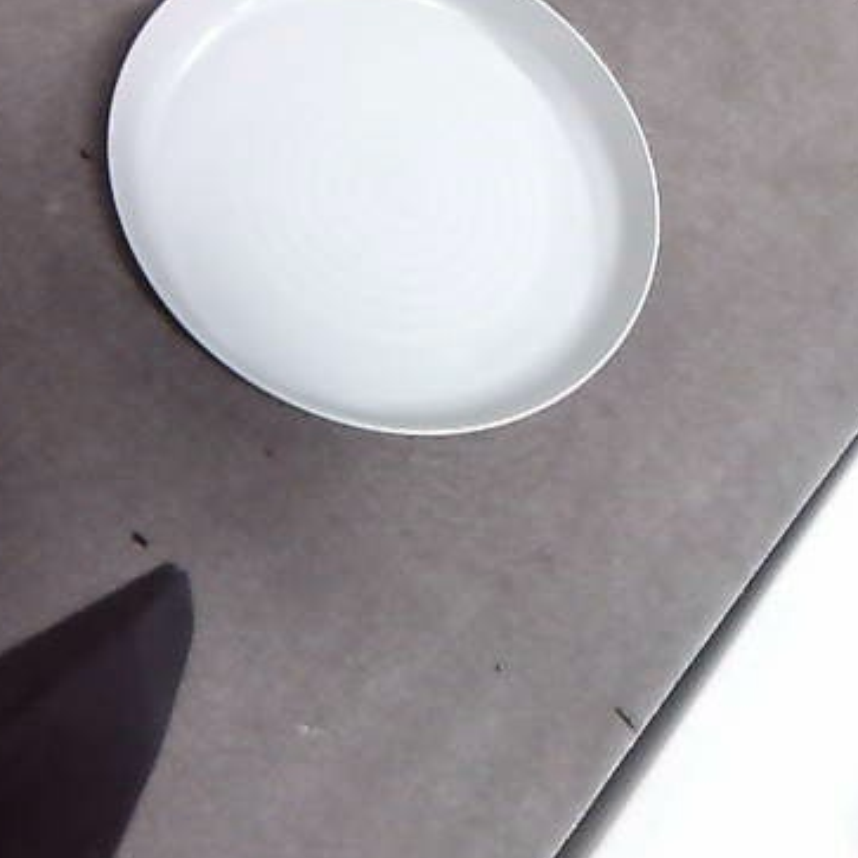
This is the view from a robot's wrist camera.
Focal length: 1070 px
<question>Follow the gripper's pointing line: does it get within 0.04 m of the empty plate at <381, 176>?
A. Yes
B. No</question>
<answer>B</answer>
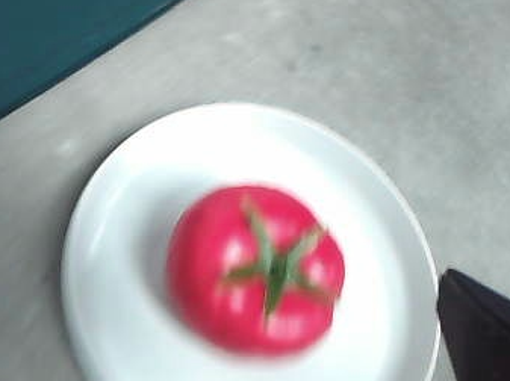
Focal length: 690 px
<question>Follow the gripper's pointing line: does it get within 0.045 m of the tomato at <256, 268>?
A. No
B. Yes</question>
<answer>A</answer>
